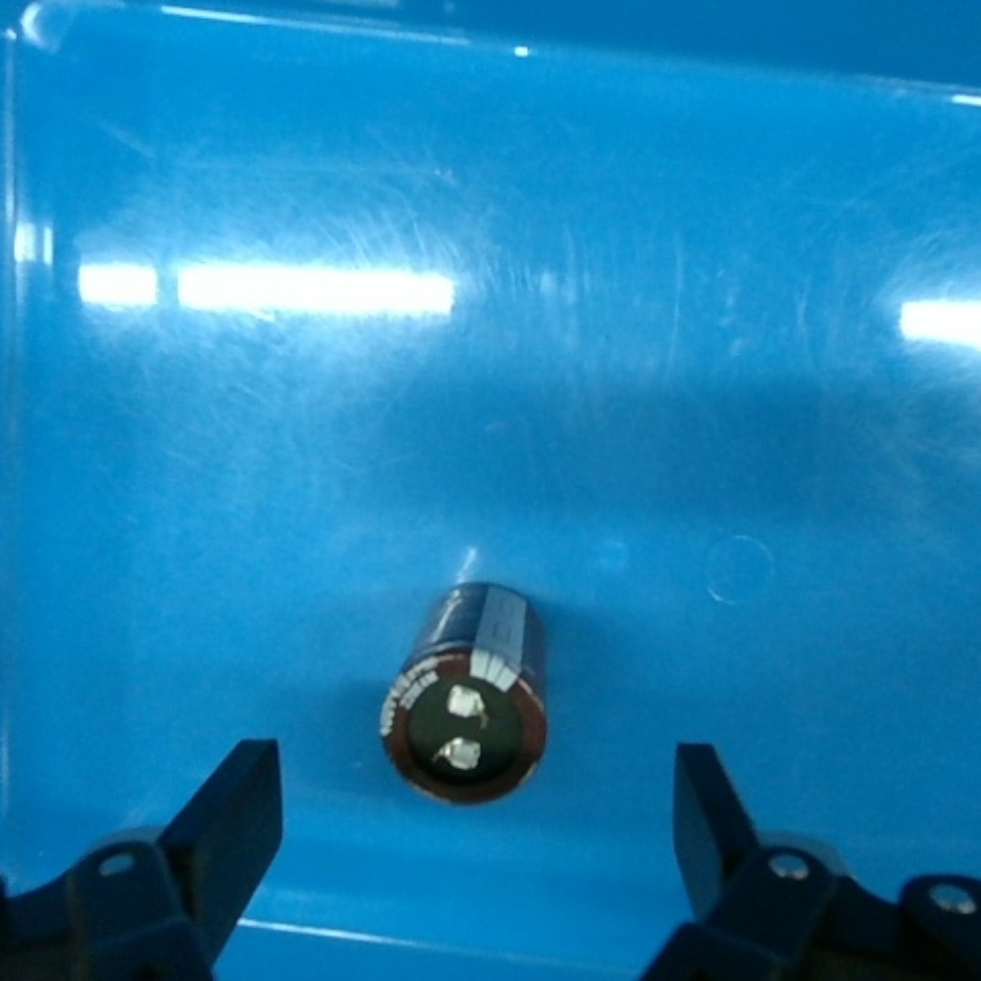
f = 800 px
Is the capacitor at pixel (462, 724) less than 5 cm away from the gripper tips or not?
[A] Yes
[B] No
A
